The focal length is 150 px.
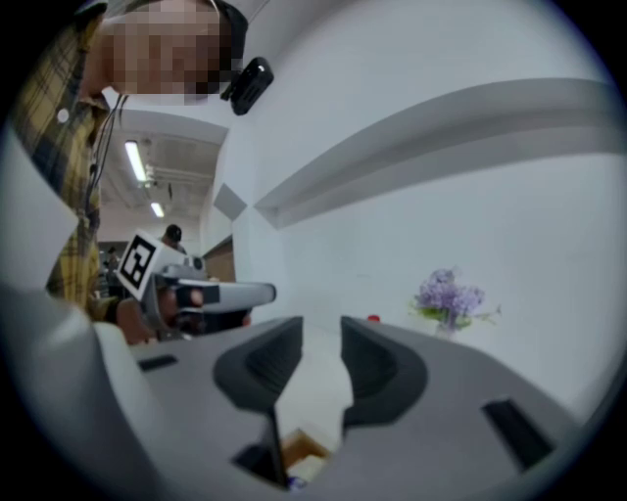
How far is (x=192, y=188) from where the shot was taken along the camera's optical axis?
9.584ft

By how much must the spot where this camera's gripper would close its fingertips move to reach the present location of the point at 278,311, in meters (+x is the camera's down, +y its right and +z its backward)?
(0.352, -0.225, -0.761)

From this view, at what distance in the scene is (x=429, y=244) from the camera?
1.226ft

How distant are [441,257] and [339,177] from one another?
1.592 feet

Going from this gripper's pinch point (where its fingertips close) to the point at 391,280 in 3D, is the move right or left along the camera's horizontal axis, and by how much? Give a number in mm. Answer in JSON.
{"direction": "right", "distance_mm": 259}

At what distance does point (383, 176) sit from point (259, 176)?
673mm

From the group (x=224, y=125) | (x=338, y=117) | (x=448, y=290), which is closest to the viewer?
(x=448, y=290)

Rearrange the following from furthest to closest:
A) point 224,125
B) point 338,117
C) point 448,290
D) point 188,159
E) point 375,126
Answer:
1. point 188,159
2. point 224,125
3. point 338,117
4. point 375,126
5. point 448,290

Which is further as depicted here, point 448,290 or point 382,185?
point 382,185

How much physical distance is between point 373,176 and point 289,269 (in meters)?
0.648

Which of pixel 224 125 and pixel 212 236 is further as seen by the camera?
pixel 212 236

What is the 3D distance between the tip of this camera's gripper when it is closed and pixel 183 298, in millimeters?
127

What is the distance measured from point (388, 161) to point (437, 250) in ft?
1.108

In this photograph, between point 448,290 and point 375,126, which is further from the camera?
point 375,126

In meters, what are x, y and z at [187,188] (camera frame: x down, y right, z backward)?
(-1.477, -3.206, -2.860)

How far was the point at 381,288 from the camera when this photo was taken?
47.9 cm

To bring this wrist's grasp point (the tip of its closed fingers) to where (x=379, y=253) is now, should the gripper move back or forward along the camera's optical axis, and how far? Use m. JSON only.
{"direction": "forward", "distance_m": 0.380}

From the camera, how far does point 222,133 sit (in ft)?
2.786

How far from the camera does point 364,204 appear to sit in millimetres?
520

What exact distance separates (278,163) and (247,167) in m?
0.357

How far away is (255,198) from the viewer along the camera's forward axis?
811 millimetres

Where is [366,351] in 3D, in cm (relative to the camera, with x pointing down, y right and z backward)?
(6.2, 3.0, -7.4)

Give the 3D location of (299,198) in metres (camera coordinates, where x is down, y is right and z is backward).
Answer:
(-0.270, -0.090, -0.783)

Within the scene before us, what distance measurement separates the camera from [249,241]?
816mm

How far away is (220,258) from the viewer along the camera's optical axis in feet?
7.598

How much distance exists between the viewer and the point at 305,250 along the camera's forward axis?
75.6 cm

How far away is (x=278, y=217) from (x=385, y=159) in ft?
2.271
